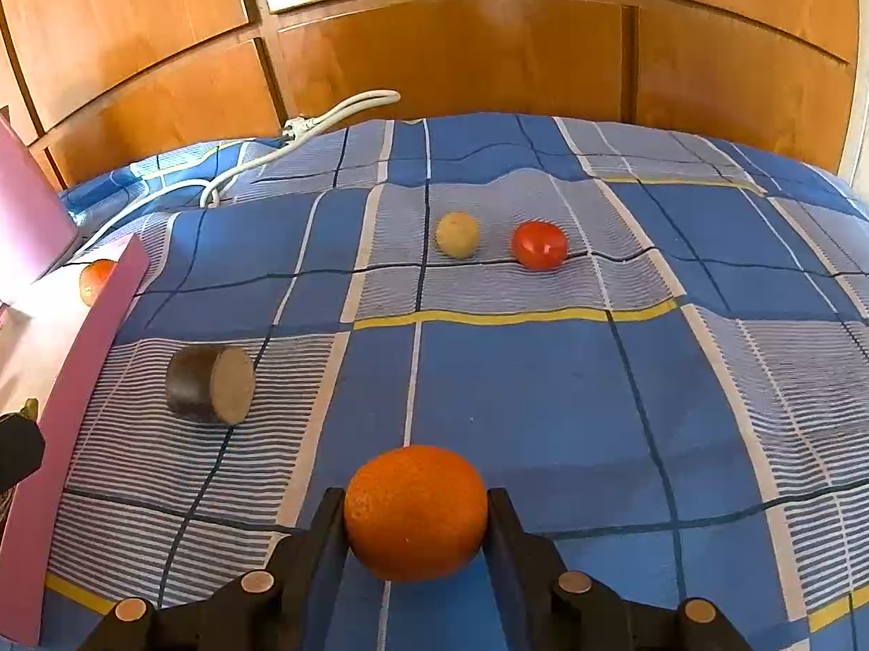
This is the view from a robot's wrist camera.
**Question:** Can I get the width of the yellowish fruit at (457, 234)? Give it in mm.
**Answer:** 26 mm.

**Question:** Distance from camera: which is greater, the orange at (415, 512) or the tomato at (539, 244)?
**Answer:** The tomato.

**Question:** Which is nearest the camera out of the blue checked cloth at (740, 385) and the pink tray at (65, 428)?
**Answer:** The blue checked cloth.

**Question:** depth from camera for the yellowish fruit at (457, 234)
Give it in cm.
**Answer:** 22.8 cm.

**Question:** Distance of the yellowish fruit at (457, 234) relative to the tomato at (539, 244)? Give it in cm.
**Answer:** 4.6 cm.

